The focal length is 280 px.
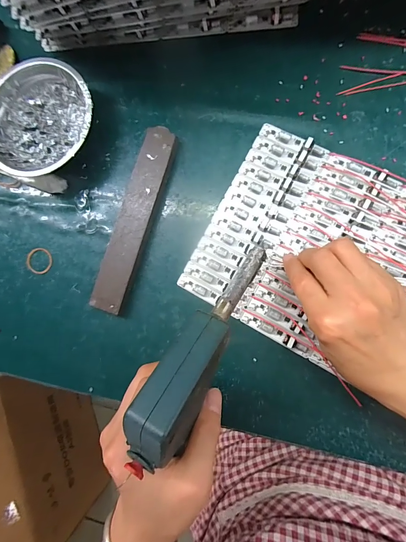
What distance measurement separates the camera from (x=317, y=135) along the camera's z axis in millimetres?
289

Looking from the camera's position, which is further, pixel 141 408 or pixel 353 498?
pixel 353 498

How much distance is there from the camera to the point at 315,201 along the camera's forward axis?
28.6 cm

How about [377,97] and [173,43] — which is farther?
[173,43]

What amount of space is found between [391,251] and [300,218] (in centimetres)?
9.0

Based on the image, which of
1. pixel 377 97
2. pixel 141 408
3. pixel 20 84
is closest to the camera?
pixel 141 408

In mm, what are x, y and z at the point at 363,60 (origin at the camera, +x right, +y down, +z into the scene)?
(161, -211, 285)

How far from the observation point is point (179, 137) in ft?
1.028

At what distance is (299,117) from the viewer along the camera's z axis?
0.957ft

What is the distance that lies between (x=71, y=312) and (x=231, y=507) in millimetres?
304

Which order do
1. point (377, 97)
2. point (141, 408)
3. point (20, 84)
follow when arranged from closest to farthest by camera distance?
point (141, 408) → point (377, 97) → point (20, 84)

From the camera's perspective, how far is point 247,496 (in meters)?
0.342

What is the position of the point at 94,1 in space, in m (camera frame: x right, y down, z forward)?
(-0.104, -0.257, 0.271)

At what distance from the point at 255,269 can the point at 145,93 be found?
247 millimetres

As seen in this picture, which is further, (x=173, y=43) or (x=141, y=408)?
(x=173, y=43)

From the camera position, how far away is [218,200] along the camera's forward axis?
0.991 ft

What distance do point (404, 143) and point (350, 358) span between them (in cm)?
22.1

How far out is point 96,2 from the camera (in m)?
0.273

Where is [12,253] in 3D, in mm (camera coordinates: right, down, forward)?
(-224, -21, 333)

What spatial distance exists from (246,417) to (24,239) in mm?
321

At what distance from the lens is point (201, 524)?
36.1cm

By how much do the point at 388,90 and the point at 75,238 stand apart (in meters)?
0.362

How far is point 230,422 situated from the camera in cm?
28.8
